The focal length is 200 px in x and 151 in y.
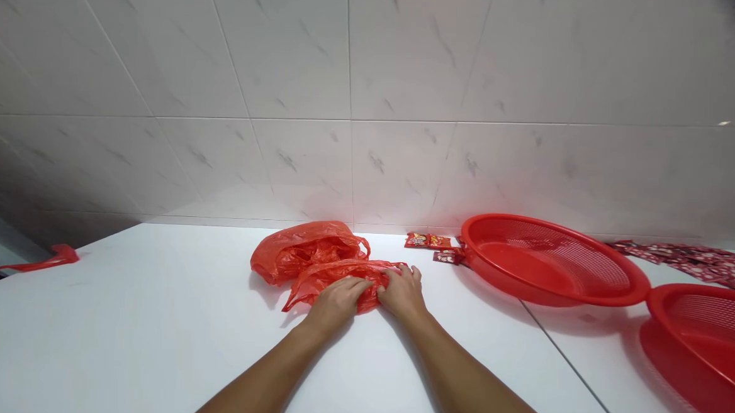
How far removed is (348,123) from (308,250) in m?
0.43

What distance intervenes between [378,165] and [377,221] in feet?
0.83

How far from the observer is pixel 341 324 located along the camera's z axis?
327mm

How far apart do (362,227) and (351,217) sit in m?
0.06

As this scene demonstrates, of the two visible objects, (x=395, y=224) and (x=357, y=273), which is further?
(x=395, y=224)

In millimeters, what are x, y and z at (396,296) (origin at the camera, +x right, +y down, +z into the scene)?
(55, 229, 372)

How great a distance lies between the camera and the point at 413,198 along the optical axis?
0.62 m

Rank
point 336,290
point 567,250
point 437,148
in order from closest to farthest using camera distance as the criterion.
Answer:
point 336,290 → point 437,148 → point 567,250

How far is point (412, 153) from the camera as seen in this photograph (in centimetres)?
53.3

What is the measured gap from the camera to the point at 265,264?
0.40 m

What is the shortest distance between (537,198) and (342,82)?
0.68 meters

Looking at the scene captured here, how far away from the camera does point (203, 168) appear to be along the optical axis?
60.9 centimetres

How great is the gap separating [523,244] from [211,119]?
1014mm

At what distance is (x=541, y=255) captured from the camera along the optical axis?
23.37 inches

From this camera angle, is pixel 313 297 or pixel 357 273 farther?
pixel 357 273

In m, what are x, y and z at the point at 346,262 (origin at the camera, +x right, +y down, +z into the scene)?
(-0.052, 0.179, 0.472)

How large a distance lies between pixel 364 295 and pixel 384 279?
0.07m

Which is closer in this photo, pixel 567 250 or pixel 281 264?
pixel 281 264

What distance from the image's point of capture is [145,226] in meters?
1.43

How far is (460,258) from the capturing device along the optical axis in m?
0.58

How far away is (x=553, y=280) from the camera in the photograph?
1.602 feet

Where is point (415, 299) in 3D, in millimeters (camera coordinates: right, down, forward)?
(91, 234, 367)

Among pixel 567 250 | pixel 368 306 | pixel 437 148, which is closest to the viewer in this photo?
pixel 368 306
